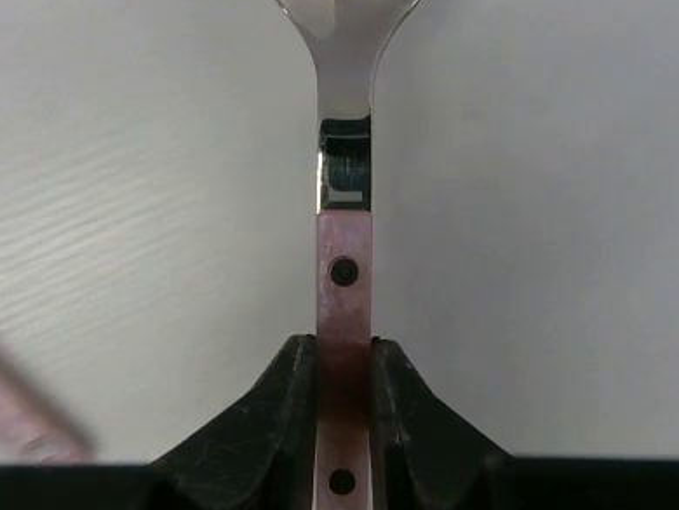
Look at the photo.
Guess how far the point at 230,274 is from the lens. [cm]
Close to 18.0 cm.
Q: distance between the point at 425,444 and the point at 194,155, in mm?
Approximately 113 mm.
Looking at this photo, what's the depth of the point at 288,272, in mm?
About 182 mm.
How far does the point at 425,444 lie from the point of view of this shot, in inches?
The camera is 3.4 in from the point at 425,444.
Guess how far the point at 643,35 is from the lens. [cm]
Estimated at 19.2 cm.
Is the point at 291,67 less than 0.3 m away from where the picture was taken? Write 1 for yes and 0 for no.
1
